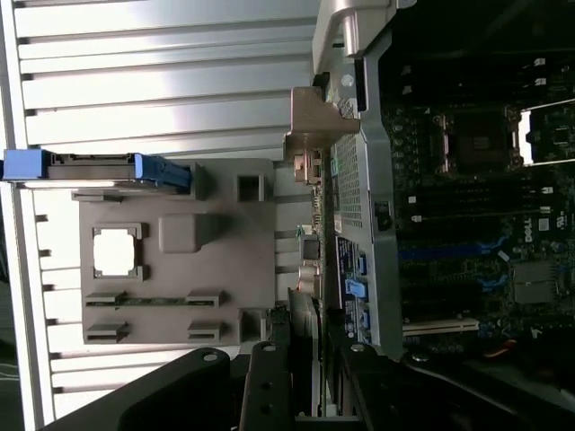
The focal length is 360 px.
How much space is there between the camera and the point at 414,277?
0.388m

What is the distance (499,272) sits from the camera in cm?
38.9

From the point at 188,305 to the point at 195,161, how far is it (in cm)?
15.8

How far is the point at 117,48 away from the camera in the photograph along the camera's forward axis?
396 millimetres

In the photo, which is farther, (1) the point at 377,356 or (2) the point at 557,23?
(2) the point at 557,23

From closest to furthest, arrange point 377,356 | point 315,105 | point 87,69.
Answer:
point 377,356
point 315,105
point 87,69

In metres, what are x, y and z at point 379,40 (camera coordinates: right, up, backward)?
(0.065, 0.126, -0.246)

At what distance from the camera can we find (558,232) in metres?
0.390

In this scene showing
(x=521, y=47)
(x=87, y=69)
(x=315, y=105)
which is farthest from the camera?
(x=87, y=69)

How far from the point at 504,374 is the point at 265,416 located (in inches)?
14.75

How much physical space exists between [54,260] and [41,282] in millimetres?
30

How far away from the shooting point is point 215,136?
0.399 metres

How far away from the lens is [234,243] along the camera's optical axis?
0.398 meters

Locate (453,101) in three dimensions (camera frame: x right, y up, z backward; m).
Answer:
(0.181, 0.128, -0.381)

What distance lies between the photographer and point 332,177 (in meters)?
0.383

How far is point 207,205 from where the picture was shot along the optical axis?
0.397m

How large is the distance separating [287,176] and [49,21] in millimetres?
320

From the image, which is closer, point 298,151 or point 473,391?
point 473,391

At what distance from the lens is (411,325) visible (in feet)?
1.248

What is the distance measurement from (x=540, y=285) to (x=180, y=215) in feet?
1.268

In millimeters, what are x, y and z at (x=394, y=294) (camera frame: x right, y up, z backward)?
(72, -50, -236)

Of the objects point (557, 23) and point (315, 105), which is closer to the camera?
point (315, 105)

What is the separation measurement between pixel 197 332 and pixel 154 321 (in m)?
0.057
